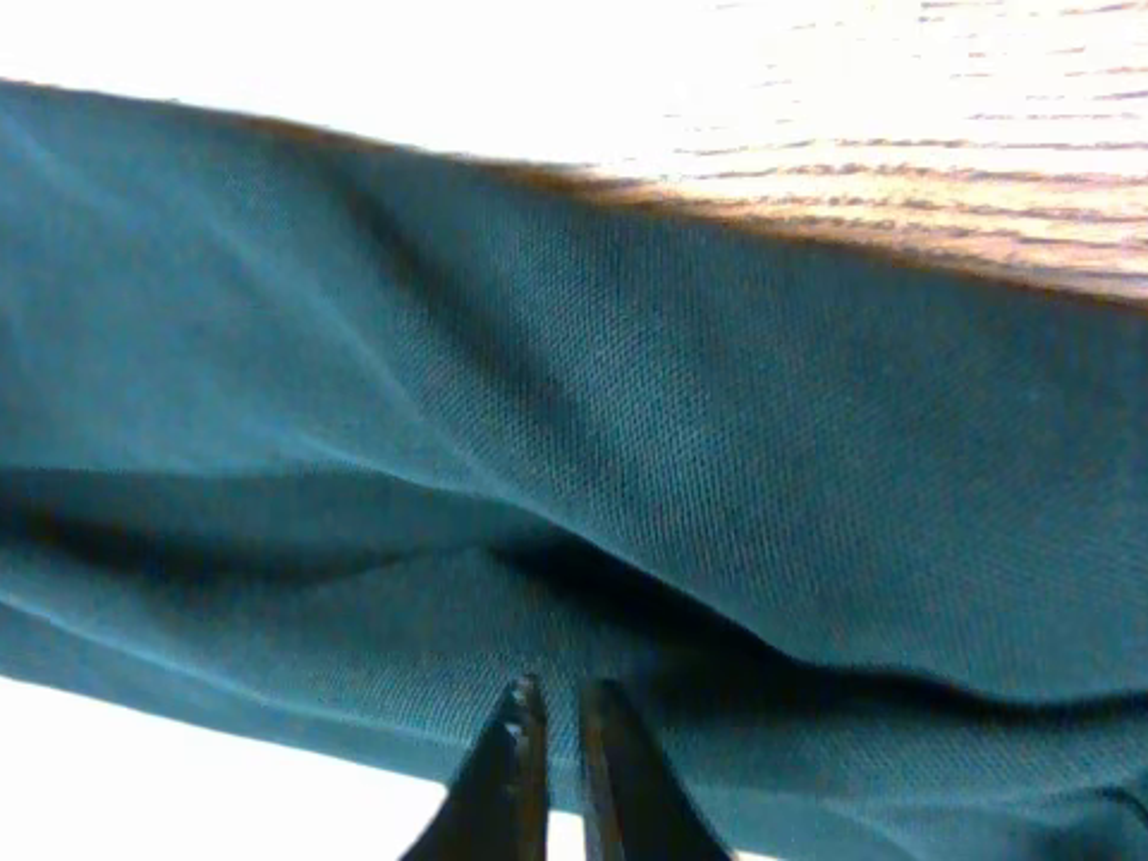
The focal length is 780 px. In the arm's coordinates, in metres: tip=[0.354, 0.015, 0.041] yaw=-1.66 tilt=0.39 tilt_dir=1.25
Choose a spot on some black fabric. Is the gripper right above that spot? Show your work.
Black fabric: at (333, 431)
Where the gripper would land: (678, 547)
Gap right in the image ≈ -0.065 m
Gap up in the image ≈ 0.015 m
Image right, in the arm's axes = (cos(yaw), sin(yaw)) = (cos(-1.66), sin(-1.66)) = (-0.089, -0.996)
Image up, in the arm's axes = (-sin(yaw), cos(yaw)) = (0.996, -0.089)
Move = gap right × image right + gap up × image up = -0.065 × (-0.089, -0.996) + 0.015 × (0.996, -0.089) = (0.021, 0.063) m
Target = tip + move = (0.354, 0.015) + (0.021, 0.063) = (0.375, 0.078) m
Length of the move = √(0.021² + 0.063²) = 0.066 m
Lined up (within 0.02 m)? 0.066 ≥ 0.02, so no
